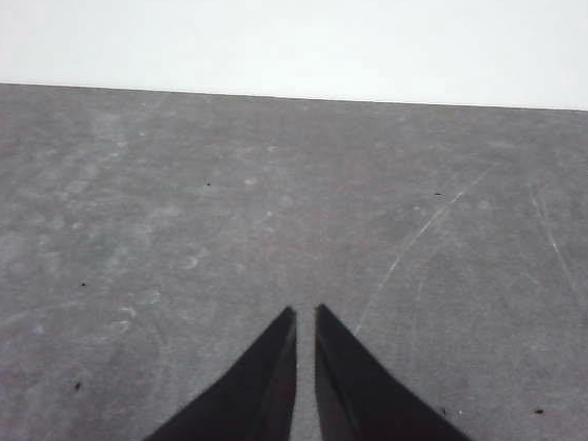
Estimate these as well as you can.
The surface at (468, 283) appears at a camera distance of 35.0 cm.
The surface at (357, 140) appears at a camera distance of 57.6 cm.
Seen from the camera, the surface at (333, 34) lies at a depth of 64.6 cm.
The surface at (305, 422) is at a depth of 24.7 cm.
The depth of the surface at (490, 380) is 27.5 cm.
Relative to the camera, the surface at (516, 358) sits at a depth of 28.9 cm.
By my estimate, the surface at (463, 86) is 67.8 cm from the camera.
